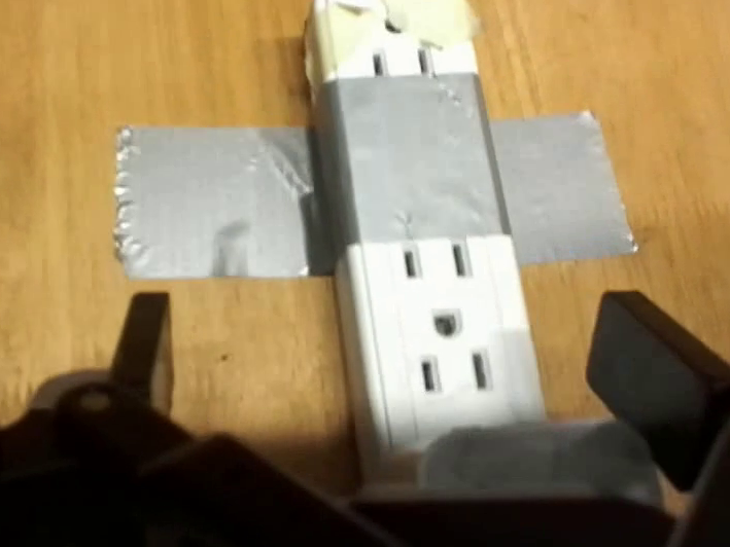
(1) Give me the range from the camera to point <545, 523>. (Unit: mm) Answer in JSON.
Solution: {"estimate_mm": 92}
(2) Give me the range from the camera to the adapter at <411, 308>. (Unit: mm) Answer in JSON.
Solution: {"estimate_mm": 195}
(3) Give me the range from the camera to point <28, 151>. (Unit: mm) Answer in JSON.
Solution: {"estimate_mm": 217}
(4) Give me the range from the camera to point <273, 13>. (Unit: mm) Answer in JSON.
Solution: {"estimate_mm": 248}
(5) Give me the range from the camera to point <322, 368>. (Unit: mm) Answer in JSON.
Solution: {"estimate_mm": 215}
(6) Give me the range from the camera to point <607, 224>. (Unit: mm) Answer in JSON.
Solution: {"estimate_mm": 246}
